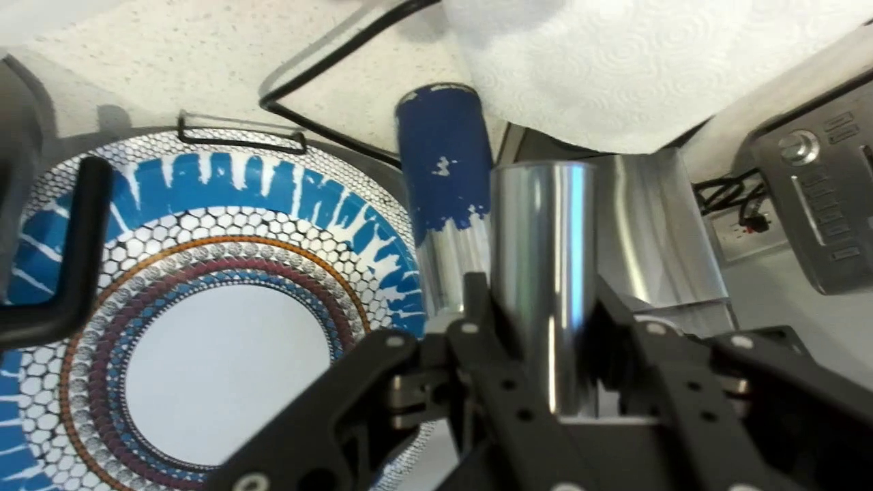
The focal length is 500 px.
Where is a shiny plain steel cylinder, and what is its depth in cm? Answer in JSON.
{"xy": [543, 241], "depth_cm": 13.3}
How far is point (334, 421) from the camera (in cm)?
9.2
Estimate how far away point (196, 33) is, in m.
0.302
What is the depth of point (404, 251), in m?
0.500
